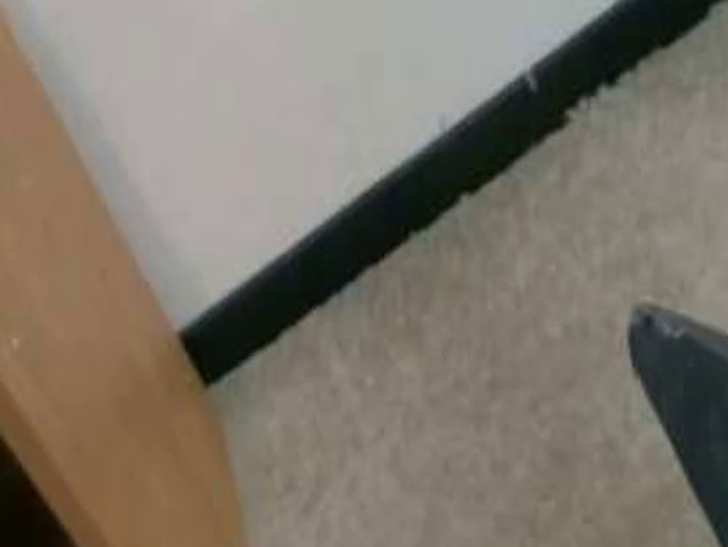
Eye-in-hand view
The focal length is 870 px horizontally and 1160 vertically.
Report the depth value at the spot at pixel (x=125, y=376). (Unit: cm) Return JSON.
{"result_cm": 49.6}
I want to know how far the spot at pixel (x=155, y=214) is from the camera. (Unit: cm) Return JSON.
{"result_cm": 68.1}
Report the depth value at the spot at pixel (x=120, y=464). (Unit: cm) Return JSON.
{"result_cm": 42.2}
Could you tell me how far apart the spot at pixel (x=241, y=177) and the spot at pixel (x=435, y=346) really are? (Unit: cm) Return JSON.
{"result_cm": 18.3}
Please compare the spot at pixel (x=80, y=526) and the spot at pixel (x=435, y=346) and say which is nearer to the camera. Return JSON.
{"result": "spot at pixel (x=80, y=526)"}
